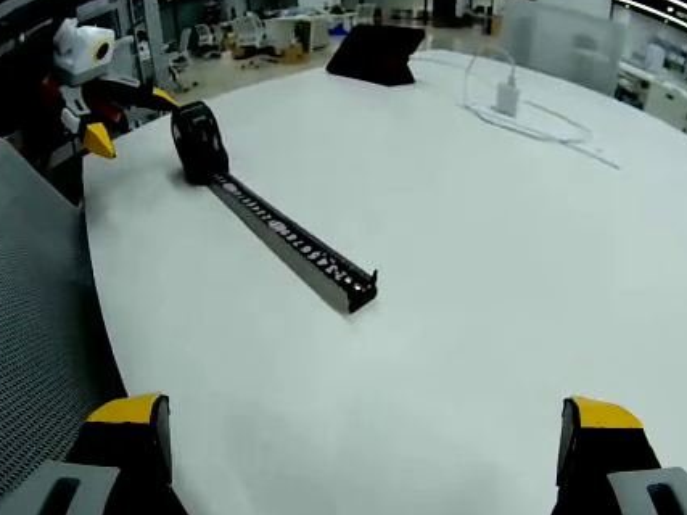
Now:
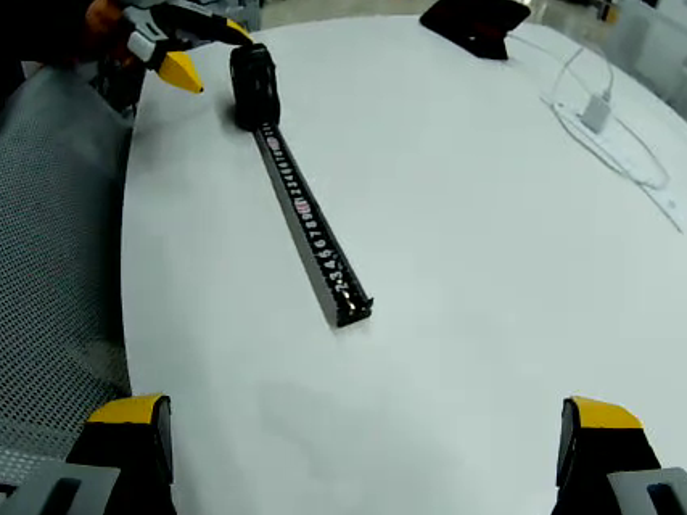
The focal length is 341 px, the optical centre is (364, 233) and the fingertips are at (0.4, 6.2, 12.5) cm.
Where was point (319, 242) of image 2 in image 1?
[304, 248]
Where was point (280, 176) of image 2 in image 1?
[247, 209]
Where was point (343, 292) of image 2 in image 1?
[344, 279]
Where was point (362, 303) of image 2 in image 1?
[366, 282]
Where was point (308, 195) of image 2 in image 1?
[279, 216]
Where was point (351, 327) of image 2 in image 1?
[362, 309]
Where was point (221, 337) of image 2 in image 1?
[230, 356]
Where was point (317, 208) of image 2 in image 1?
[292, 223]
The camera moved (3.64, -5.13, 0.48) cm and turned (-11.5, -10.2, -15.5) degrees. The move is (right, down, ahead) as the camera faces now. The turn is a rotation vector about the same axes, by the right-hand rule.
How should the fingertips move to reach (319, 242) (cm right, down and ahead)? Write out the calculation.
Same point in image 1: (304, 248)
Lens distortion: small
Without the rotation = (304, 248) rotated by (11.5, 10.2, 15.5) degrees = (372, 172)
Disparity in y = 172 - 242 = -70 px
Pixels from centre = 172 - 233 = -61 px
Depth = (focal length × move down - pixels from centre × move ahead) / disparity = (341 × (-5.13) - (-61) × 0.48) / (-70) = (-1749.33 - (-29.28)) / (-70) = -1720.05 / (-70) = 24.6 cm
Right of the camera = (x - centre x) × depth / focal length = (319 - 364) × 24.6 / 341 = -3.2 cm
Down from the camera = (y - centre y) × depth / focal length = (242 - 233) × 24.6 / 341 = 0.6 cm
Offset = (right, down, depth) - fingertips = (-3.2, 0.6, 24.6) - (0.4, 6.2, 12.5) = (-3.6, -5.6, 12.1) cm
Between the fingers? no
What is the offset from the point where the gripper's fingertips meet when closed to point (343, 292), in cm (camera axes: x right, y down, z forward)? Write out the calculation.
Same point in image 1: (344, 279)
Lens distortion: small
Without the rotation = (344, 279) rotated by (11.5, 10.2, 15.5) degrees = (402, 212)
Disparity in y = 212 - 292 = -80 px
Pixels from centre = 212 - 233 = -21 px
Depth = (focal length × move down - pixels from centre × move ahead) / disparity = (341 × (-5.13) - (-21) × 0.48) / (-80) = (-1749.33 - (-10.08)) / (-80) = -1739.25 / (-80) = 21.7 cm
Right of the camera = (x - centre x) × depth / focal length = (343 - 364) × 21.7 / 341 = -1.3 cm
Down from the camera = (y - centre y) × depth / focal length = (292 - 233) × 21.7 / 341 = 3.8 cm
Offset = (right, down, depth) - fingertips = (-1.3, 3.8, 21.7) - (0.4, 6.2, 12.5) = (-1.7, -2.4, 9.2) cm
Between the fingers? no
